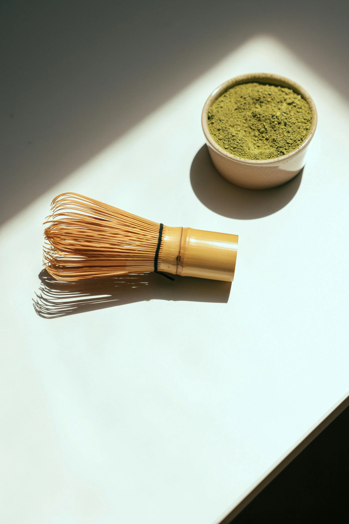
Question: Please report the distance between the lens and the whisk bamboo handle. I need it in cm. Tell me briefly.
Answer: 30.9 cm, roughly.

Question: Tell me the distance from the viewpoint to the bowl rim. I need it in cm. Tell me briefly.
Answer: About 33.5 cm from the camera.

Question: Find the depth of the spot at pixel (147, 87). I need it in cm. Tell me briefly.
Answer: I'd estimate 38.3 cm.

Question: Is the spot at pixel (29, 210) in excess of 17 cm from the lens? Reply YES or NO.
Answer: YES

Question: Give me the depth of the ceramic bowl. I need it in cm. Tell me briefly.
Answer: About 31.6 cm from the camera.

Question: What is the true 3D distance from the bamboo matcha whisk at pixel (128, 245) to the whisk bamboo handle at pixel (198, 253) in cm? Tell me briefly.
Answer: About 3.9 cm, straight-line.

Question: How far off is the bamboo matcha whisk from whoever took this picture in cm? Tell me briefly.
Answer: Roughly 31.3 cm.

